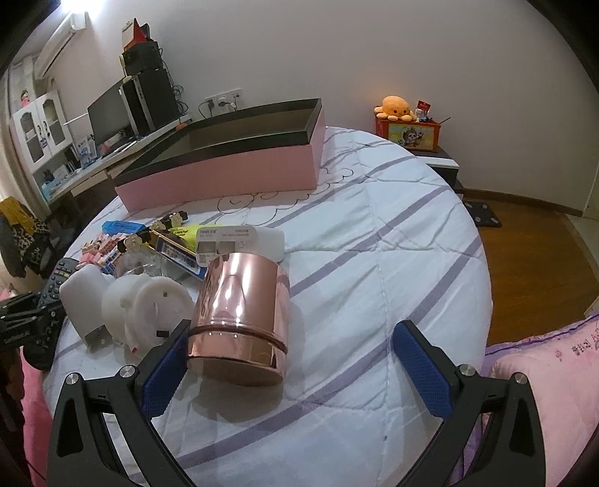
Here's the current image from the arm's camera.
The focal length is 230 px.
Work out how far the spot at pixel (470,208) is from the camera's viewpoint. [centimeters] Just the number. 117.7
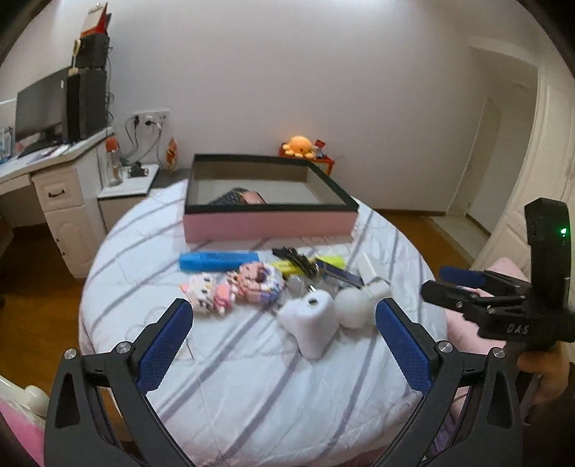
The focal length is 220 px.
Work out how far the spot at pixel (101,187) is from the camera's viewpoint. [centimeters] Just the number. 87.4
